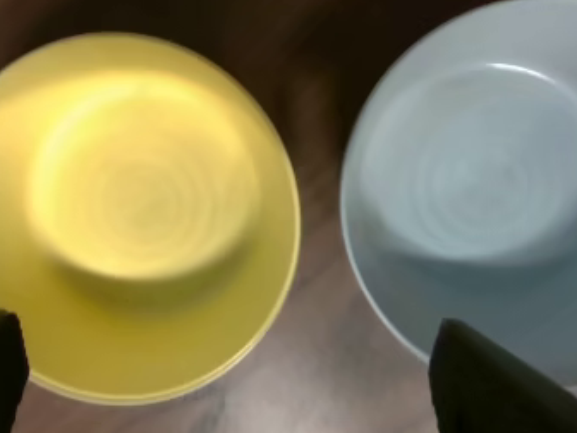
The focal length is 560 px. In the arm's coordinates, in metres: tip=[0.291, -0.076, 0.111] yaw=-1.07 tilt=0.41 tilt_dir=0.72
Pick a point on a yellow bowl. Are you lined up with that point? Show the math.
Yellow bowl: at (119, 213)
Going straight down, the gripper lands at: (249, 242)
Offset right in the picture ≈ -0.051 m
Offset up in the picture ≈ 0.009 m
Picture right, in the arm's axes = (cos(yaw), sin(yaw)) = (cos(-1.07), sin(-1.07)) = (0.480, -0.877)
Picture up, in the arm's axes = (-sin(yaw), cos(yaw)) = (0.877, 0.480)
Move = offset right * picture right + offset up * picture up = -0.051 * (0.480, -0.877) + 0.009 * (0.877, 0.480) = (-0.017, 0.049) m
Goal = tip + move = (0.291, -0.076) + (-0.017, 0.049) = (0.274, -0.027) m
Distance to move = sqrt((-0.017)^2 + 0.049^2) = 0.052 m
Lined up (within 0.02 m)? 0.052 >= 0.02, so no
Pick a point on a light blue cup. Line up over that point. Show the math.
Light blue cup: at (555, 196)
Going straight down, the gripper lands at: (249, 242)
Offset right in the picture ≈ 0.111 m
Offset up in the picture ≈ 0.018 m
Picture right, in the arm's axes = (cos(yaw), sin(yaw)) = (cos(-1.07), sin(-1.07)) = (0.480, -0.877)
Picture up, in the arm's axes = (-sin(yaw), cos(yaw)) = (0.877, 0.480)
Move = offset right * picture right + offset up * picture up = 0.111 * (0.480, -0.877) + 0.018 * (0.877, 0.480) = (0.069, -0.089) m
Goal = tip + move = (0.291, -0.076) + (0.069, -0.089) = (0.360, -0.165) m
Distance to move = sqrt(0.069^2 + (-0.089)^2) = 0.113 m
Lined up before the move (within 0.02 m)? 0.113 >= 0.02, so no
